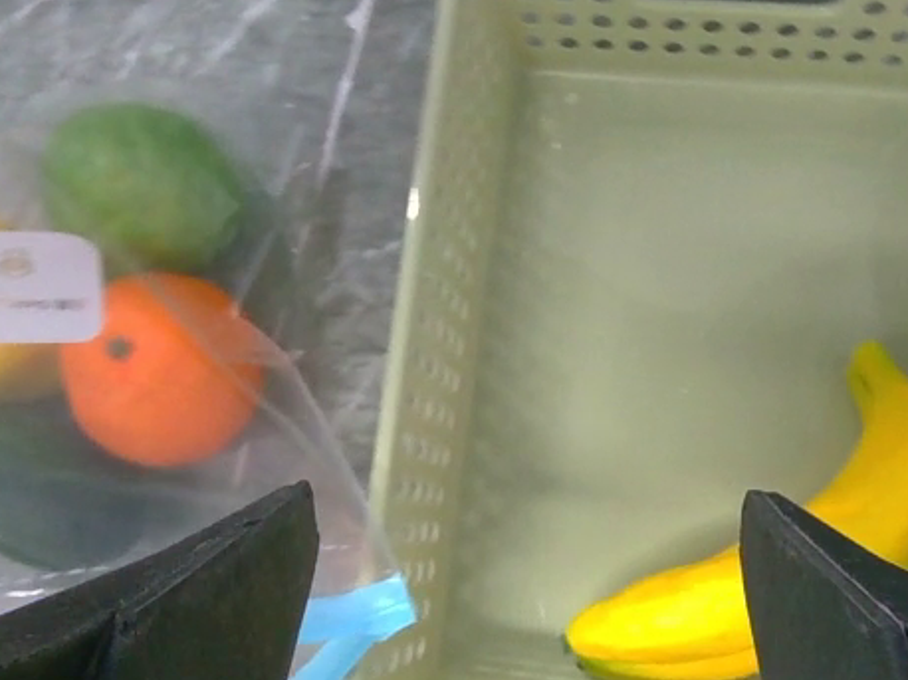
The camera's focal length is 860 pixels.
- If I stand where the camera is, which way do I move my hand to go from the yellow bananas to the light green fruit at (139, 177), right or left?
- left
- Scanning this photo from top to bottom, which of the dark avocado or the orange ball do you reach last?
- the dark avocado
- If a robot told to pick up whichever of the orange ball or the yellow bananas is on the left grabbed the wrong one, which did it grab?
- the yellow bananas
